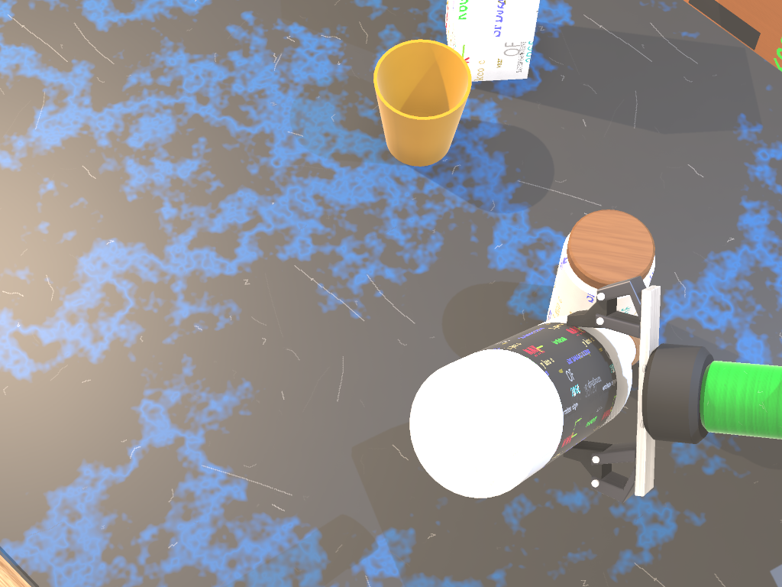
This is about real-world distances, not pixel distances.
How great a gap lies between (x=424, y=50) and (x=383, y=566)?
0.467m

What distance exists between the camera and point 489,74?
1570 mm

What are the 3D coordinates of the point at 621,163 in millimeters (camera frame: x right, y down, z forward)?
(215, -121, 1538)

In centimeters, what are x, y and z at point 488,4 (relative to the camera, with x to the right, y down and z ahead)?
(8.7, -25.9, 147.6)

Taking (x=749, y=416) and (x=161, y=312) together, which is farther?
(x=161, y=312)

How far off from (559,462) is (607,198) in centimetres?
27.0

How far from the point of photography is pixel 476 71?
156.4cm

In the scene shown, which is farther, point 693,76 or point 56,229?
point 693,76

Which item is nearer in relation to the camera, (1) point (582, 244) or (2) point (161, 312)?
(1) point (582, 244)

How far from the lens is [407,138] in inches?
58.33

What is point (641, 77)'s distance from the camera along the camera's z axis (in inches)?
62.44

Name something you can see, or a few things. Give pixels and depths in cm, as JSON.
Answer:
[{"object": "bottle", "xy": [519, 404], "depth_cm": 88.1}]

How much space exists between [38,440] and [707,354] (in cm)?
63.8

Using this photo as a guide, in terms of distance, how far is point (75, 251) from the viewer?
1.479 meters

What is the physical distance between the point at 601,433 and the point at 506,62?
1.233 ft

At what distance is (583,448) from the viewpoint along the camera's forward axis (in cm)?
101.9

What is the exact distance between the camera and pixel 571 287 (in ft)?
4.401

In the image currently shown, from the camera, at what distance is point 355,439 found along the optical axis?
1.399m
